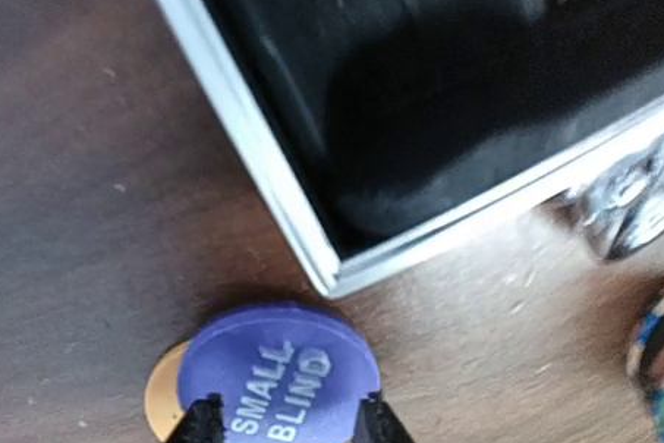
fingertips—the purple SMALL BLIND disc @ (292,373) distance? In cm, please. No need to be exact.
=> Measured from the fingertips, the purple SMALL BLIND disc @ (292,373) is 1 cm away.
